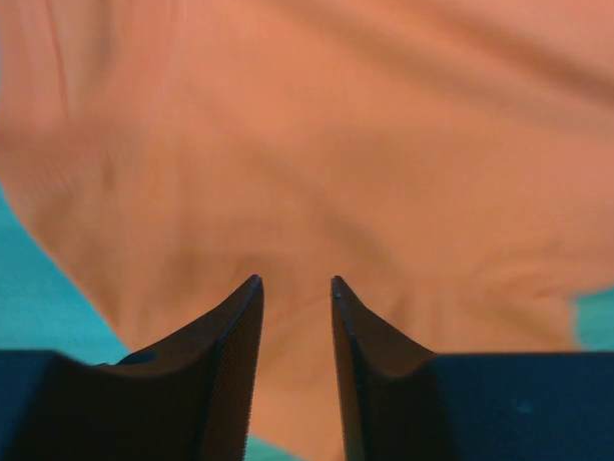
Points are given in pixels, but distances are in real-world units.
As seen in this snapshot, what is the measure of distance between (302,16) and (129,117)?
0.290ft

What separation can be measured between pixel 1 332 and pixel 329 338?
0.161 metres

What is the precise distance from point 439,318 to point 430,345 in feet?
0.052

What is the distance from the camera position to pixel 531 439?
1.11 inches

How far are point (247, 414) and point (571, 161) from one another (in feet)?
0.632

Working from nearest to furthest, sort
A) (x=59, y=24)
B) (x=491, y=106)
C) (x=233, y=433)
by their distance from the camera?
(x=233, y=433) → (x=59, y=24) → (x=491, y=106)

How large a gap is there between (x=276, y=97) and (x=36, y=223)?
0.125 m

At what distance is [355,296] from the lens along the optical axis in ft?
0.393

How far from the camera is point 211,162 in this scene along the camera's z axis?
0.181 meters

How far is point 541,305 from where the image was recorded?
21.2 cm

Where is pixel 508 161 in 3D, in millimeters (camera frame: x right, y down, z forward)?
(100, -34, 192)

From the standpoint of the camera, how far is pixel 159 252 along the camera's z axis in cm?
18.7

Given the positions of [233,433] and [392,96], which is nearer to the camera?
[233,433]

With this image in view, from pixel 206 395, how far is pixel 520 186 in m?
0.186

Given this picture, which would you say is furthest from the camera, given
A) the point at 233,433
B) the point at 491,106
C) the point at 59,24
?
the point at 491,106

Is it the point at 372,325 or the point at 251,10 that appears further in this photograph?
the point at 251,10

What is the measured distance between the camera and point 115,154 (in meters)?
0.177

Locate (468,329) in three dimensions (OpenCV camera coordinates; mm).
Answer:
(87, 53, 209)

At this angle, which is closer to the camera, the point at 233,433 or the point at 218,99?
the point at 233,433

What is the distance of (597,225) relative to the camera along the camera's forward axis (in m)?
0.204

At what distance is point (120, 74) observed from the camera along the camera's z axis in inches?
6.69

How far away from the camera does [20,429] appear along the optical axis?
30 mm

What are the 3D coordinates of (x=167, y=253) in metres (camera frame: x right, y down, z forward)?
(-0.066, 0.011, 0.187)
